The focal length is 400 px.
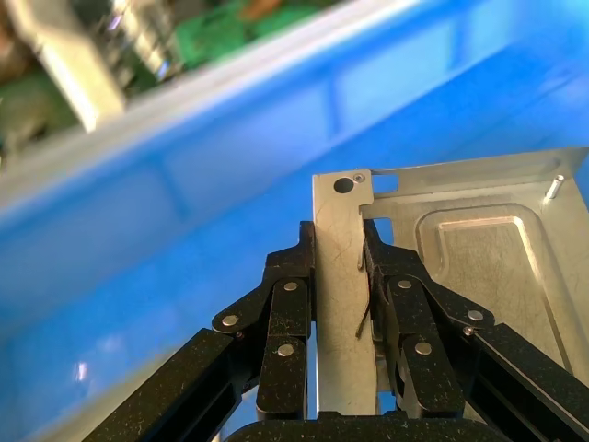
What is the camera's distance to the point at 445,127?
0.288m

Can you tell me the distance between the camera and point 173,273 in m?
0.266

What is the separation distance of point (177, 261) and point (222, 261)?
32 millimetres

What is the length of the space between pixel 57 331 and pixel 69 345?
0.015 m

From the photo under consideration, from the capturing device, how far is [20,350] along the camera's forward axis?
0.256 meters

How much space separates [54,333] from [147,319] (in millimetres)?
62

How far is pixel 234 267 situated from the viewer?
0.260 metres

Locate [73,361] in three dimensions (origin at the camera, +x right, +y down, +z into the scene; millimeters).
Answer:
(-134, 85, 246)

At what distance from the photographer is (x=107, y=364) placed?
24.1 centimetres

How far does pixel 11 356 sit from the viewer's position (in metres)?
0.255

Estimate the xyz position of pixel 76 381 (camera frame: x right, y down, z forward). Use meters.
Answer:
(-0.128, 0.095, 0.239)

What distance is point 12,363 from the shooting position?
0.252m

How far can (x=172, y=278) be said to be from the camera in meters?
0.264

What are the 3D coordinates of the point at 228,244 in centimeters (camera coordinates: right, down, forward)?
(-4.4, 1.6, 27.0)

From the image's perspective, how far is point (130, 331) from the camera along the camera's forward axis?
250 millimetres
